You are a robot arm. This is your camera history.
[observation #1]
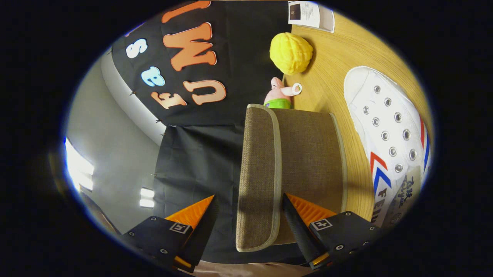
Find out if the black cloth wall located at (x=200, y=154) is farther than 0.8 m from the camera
Yep

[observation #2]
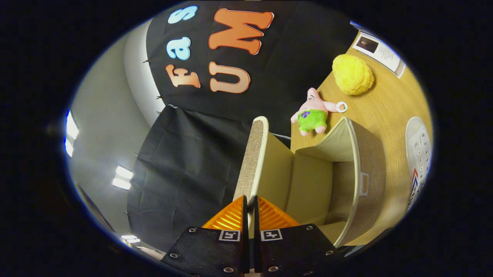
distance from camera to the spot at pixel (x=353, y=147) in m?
0.133 m

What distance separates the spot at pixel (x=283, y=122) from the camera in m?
1.072 m

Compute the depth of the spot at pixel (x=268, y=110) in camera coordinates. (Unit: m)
0.997 m

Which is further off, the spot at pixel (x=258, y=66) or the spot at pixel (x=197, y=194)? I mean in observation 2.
The spot at pixel (x=197, y=194)

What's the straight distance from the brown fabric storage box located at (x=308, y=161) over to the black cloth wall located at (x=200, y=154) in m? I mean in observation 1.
1.105 m

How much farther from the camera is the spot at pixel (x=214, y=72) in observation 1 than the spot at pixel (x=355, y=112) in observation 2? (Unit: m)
0.396 m

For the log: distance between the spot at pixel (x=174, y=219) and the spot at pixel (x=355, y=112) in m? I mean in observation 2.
1.257 m

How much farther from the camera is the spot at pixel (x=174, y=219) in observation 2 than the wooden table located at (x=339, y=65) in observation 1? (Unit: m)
0.507 m

